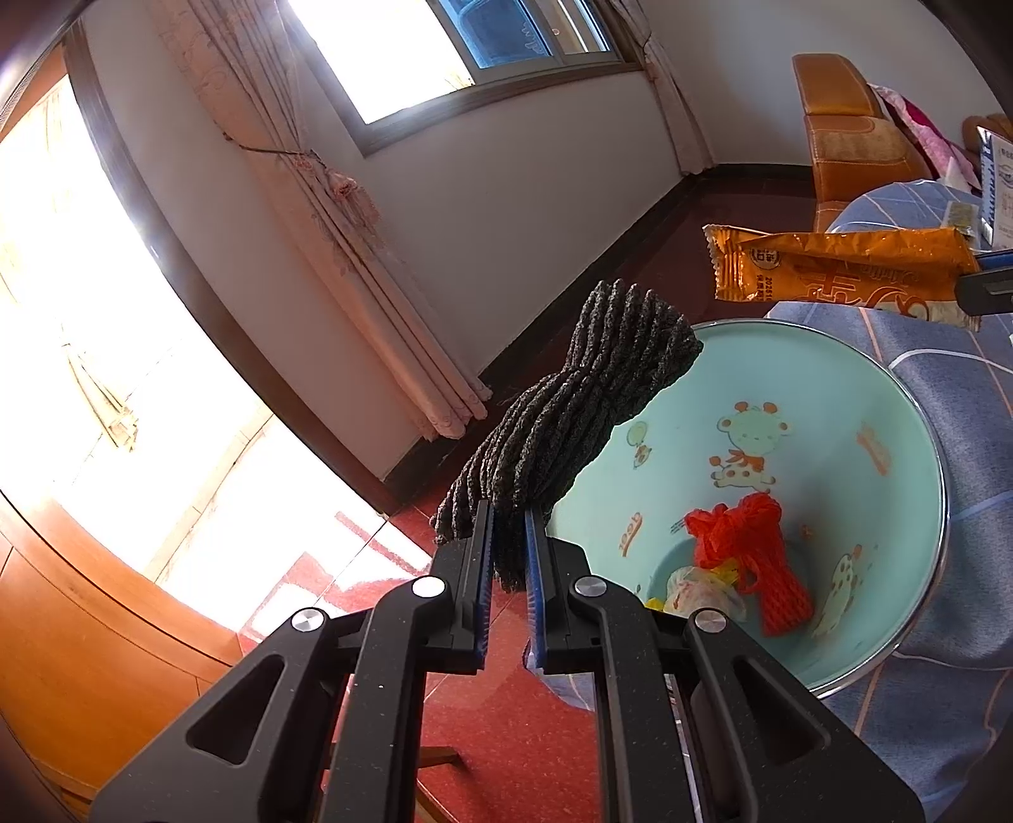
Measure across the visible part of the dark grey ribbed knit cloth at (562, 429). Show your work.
True size: about 3.4 cm
Edges: (517, 396), (598, 455)
Size in the image = sqrt((598 - 517)^2 + (455 - 396)^2) = 100 px
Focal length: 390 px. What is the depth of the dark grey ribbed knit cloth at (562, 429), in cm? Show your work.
Depth = focal length * true size / size in the image = 390 * 3.4 / 100 = 13.3 cm
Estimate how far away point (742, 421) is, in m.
0.27
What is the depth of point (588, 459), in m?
0.13
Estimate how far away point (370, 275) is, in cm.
79.5
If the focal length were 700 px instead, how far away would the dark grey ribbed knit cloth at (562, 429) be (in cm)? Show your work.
Depth = focal length * true size / size in the image = 700 * 3.4 / 100 = 23.8 cm
